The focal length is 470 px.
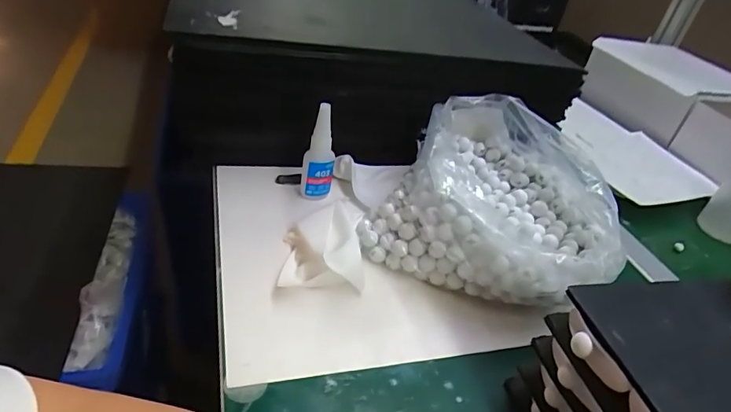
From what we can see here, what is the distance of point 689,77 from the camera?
3.703ft

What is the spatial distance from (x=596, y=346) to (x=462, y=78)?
0.382m

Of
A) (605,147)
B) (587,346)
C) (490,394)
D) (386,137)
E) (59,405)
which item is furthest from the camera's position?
(605,147)

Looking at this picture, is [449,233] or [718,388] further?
[449,233]

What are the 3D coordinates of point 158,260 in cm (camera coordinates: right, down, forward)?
(-44.9, 11.9, 101.5)

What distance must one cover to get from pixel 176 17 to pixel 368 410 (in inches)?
15.59

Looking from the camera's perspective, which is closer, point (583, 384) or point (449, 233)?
point (583, 384)

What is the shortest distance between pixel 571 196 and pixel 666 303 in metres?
0.207

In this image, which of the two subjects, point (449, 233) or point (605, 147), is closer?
point (449, 233)

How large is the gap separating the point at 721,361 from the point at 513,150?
329 mm

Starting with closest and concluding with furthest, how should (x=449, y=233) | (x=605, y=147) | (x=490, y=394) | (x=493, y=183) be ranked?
(x=490, y=394) → (x=449, y=233) → (x=493, y=183) → (x=605, y=147)

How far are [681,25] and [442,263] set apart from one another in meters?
1.030

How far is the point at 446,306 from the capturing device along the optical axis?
45.1 centimetres

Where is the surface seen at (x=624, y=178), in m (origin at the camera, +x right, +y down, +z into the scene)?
(0.380, -0.040, 0.686)

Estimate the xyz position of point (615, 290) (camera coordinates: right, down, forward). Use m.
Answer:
(0.169, 0.057, 0.317)

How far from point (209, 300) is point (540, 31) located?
45.77 inches

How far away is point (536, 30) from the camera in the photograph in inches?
53.30

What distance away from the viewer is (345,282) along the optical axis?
1.376 feet

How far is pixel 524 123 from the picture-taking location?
1.809ft

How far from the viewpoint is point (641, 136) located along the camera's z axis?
79.9cm

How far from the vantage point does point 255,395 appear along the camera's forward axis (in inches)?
12.87

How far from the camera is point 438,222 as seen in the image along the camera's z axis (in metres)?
0.429

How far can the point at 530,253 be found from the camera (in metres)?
0.374
